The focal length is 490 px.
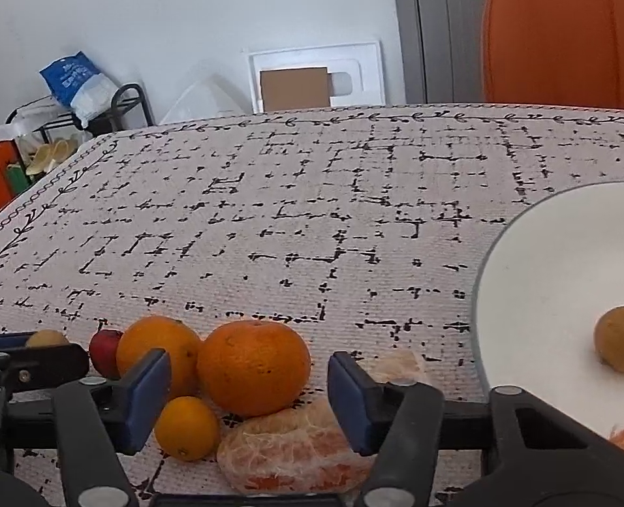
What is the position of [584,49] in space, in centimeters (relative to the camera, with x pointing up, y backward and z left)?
(28.1, -56.9, -39.6)

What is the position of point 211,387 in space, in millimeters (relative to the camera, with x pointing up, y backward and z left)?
(-51, -177, 37)

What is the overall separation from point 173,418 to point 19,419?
3.74 inches

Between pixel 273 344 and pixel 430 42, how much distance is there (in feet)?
5.041

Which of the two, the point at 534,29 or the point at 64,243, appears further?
the point at 534,29

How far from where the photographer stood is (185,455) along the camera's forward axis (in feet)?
0.542

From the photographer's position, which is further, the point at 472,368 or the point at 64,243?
the point at 64,243

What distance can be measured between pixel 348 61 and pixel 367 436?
162.2 centimetres

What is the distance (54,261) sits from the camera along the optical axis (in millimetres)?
298

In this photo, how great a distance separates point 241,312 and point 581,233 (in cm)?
17.2

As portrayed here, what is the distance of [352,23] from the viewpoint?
1.494m

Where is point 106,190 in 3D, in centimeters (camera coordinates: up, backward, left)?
(5.4, -38.7, 17.4)

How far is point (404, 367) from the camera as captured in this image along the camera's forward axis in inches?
7.16

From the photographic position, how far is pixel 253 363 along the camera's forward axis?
172 mm

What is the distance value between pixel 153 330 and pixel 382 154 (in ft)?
0.747

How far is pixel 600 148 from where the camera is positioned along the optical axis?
315 mm

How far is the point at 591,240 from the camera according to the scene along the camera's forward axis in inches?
8.20

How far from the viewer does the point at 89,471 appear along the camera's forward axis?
6.0 centimetres

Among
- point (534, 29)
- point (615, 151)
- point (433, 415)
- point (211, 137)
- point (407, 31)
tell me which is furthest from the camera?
point (407, 31)

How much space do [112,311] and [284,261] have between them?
0.319 feet

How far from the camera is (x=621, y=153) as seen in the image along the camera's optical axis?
305 millimetres

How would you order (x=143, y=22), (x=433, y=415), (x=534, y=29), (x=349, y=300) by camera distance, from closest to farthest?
(x=433, y=415), (x=349, y=300), (x=534, y=29), (x=143, y=22)

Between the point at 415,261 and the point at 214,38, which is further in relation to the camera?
the point at 214,38
